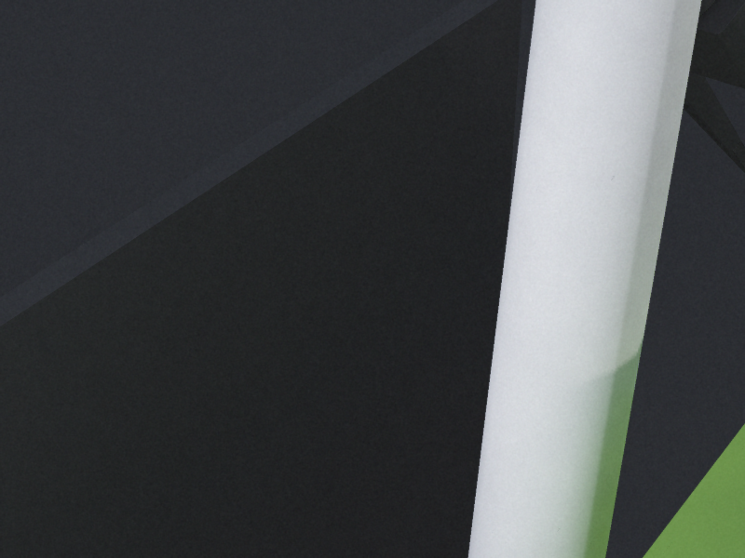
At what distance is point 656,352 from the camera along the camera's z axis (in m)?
2.23

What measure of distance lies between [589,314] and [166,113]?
88.58 inches

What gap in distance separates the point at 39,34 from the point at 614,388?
8.288 feet

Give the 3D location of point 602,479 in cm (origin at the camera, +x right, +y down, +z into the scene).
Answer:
(7.8, 6.8, 56.2)

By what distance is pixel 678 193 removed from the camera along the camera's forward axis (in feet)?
8.31

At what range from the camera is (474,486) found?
154.8 cm

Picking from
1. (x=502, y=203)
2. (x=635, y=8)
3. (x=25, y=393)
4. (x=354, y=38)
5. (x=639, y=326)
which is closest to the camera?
(x=635, y=8)

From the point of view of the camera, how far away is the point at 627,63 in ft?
1.58

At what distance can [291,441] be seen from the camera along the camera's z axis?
4.065ft

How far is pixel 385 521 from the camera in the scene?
4.661ft

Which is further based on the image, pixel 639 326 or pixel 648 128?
pixel 639 326

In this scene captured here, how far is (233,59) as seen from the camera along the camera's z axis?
2.86 meters

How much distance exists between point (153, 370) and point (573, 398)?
1.844 ft

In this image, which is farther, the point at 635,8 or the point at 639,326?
the point at 639,326

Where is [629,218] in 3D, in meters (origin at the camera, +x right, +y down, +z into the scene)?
(0.079, -0.019, 0.510)

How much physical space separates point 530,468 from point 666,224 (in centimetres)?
195.6

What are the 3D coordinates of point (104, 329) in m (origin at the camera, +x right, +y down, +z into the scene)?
(-0.162, 0.031, 1.006)

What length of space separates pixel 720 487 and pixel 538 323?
0.282ft

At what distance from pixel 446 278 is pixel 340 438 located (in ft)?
0.52

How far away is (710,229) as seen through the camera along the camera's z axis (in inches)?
96.80

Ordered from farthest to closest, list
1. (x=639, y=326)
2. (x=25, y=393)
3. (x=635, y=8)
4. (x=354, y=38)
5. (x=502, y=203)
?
1. (x=354, y=38)
2. (x=502, y=203)
3. (x=25, y=393)
4. (x=639, y=326)
5. (x=635, y=8)

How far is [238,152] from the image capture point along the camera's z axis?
1.07 m

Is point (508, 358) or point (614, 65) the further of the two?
point (508, 358)
